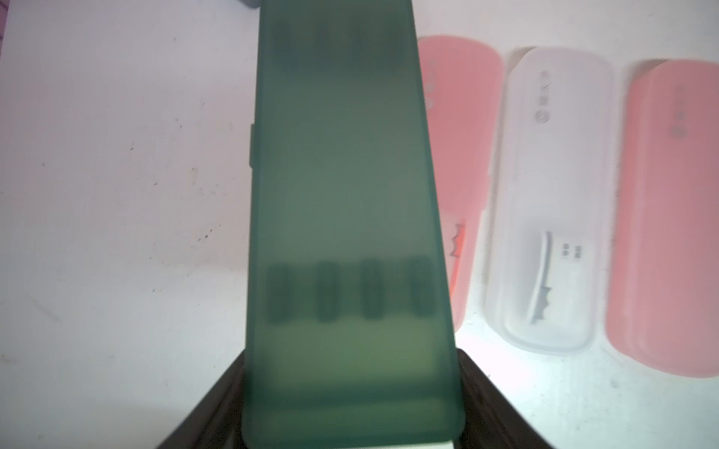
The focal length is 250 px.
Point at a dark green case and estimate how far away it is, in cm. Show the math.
Location: (358, 287)
Opposite edges: (251, 224), (439, 224)
Span in the image = 439 − 251 = 188 px
Actual span ≈ 7.0 cm
Distance = focal length × actual span / span in the image = 250 × 7.0 / 188 = 9.3 cm
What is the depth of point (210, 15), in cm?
22.3
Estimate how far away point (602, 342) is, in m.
0.195
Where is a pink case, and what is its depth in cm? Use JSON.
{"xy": [463, 67], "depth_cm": 21.2}
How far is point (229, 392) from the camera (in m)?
0.068
